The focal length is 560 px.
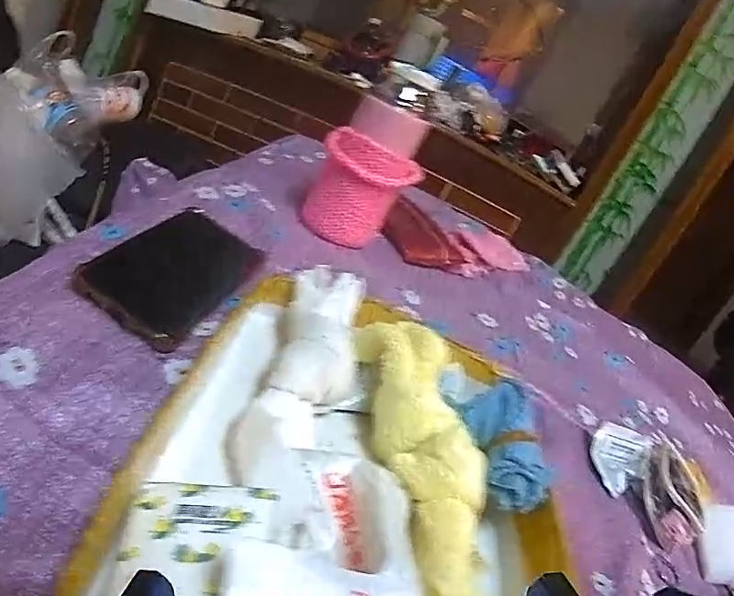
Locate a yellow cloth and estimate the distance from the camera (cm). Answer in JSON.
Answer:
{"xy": [433, 447], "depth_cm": 26.5}

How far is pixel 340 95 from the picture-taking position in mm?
1281

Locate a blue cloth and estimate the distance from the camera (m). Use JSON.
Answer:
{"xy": [510, 449], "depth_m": 0.266}

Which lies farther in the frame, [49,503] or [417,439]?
[417,439]

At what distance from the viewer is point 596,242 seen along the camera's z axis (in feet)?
5.017

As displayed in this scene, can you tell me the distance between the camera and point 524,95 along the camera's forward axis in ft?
4.603

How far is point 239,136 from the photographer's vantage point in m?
1.348

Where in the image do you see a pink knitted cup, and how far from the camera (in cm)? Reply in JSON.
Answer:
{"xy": [360, 187], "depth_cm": 51.8}

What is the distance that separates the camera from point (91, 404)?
234 millimetres

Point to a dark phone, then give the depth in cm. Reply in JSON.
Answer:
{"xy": [168, 278], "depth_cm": 33.4}

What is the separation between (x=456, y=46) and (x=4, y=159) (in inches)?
44.07

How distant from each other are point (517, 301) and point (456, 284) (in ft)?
0.324

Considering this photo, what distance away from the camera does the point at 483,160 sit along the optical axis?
1.311m

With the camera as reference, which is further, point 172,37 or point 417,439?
point 172,37

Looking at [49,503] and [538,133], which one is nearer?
[49,503]

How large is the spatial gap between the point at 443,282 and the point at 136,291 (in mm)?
360

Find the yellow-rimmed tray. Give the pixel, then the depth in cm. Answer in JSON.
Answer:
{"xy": [551, 529], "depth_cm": 24.9}

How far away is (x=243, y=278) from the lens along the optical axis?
386 millimetres

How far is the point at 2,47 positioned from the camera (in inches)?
39.75

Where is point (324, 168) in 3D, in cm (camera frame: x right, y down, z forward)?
(-3.9, -12.6, 53.1)

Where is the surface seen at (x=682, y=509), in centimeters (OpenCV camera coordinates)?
(24.4, 14.7, 35.5)

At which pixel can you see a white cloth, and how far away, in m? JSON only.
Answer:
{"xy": [314, 347], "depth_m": 0.291}

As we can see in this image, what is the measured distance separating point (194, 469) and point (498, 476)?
0.482 feet
